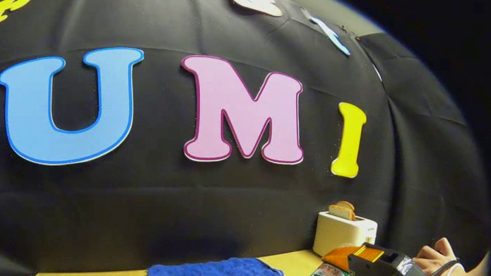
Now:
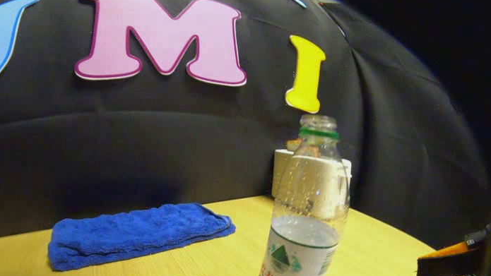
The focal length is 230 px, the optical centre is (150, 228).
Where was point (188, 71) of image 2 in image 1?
[262, 154]
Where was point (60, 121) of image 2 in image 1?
[168, 190]
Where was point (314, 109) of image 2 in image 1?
[353, 174]
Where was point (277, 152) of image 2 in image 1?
[320, 215]
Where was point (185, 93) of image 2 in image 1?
[259, 172]
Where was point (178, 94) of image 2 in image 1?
[254, 172]
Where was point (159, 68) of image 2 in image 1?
[243, 153]
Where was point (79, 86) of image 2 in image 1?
[184, 163]
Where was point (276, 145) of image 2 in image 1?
[320, 208]
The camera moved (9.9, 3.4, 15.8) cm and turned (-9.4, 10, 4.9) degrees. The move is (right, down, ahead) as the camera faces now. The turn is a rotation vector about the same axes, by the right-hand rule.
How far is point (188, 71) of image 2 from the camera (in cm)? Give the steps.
Match in image 1: (262, 154)
Lens distortion: too large to triangulate
Estimated depth ≈ 34.8 cm
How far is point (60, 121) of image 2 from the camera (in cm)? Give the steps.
Match in image 1: (168, 190)
Lens distortion: too large to triangulate
Estimated depth ≈ 34.4 cm
